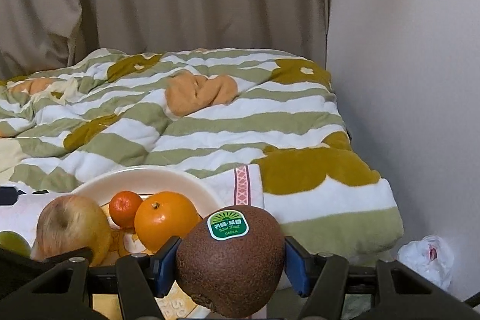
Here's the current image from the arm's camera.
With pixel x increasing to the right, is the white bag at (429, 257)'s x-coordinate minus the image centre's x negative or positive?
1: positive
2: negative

1

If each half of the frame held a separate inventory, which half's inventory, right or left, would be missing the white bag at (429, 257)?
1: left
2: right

1

